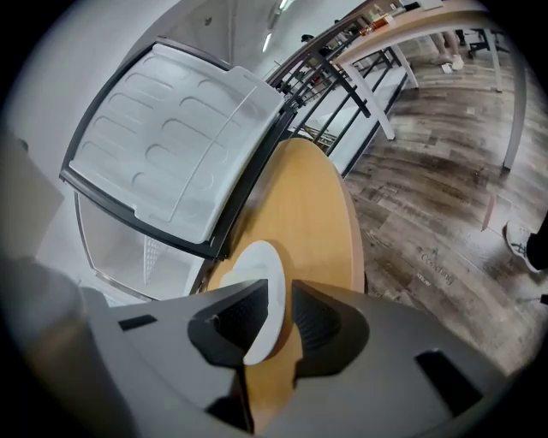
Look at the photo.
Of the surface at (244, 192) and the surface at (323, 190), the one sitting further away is the surface at (244, 192).
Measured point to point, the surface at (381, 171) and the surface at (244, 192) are 96.0 cm apart.
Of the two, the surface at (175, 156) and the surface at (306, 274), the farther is the surface at (175, 156).
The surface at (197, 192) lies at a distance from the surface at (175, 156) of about 8.2 cm.
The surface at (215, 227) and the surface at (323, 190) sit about 20.9 cm from each other.
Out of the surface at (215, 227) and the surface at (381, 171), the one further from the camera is the surface at (381, 171).
